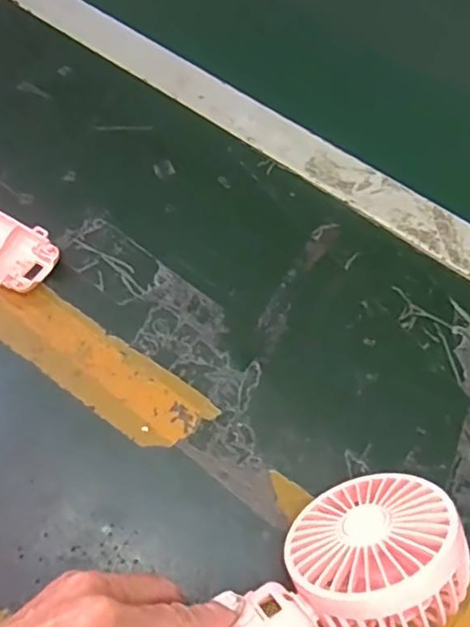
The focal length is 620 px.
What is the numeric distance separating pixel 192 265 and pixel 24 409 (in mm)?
153

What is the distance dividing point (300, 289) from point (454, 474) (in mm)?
158

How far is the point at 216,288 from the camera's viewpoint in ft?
1.448

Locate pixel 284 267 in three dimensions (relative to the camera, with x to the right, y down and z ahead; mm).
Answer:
(36, -33, 451)

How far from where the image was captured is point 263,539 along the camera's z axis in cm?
36.5

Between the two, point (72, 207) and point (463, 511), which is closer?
point (463, 511)

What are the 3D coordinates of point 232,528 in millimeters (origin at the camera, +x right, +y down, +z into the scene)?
(-1, 128, 366)

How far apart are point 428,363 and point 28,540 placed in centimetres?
27.8

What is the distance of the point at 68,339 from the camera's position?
41.6 cm

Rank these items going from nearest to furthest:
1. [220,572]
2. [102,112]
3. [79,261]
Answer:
[220,572] → [79,261] → [102,112]

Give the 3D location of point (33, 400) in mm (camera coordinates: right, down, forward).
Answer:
(-129, 56, 394)

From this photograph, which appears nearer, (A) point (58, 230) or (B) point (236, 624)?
(B) point (236, 624)

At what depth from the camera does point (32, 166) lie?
0.484 metres

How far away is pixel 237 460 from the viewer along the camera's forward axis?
15.19 inches

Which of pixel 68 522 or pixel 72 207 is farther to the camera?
pixel 72 207

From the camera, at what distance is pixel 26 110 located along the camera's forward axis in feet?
1.660

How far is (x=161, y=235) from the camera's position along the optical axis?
1.505 ft

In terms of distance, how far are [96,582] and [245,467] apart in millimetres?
136

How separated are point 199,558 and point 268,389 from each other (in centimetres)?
11.3

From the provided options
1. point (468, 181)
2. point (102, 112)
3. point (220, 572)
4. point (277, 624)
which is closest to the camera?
point (277, 624)

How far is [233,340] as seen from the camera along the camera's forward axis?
16.60 inches

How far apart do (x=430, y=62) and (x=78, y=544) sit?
40.45 inches

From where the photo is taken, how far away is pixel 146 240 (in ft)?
1.494
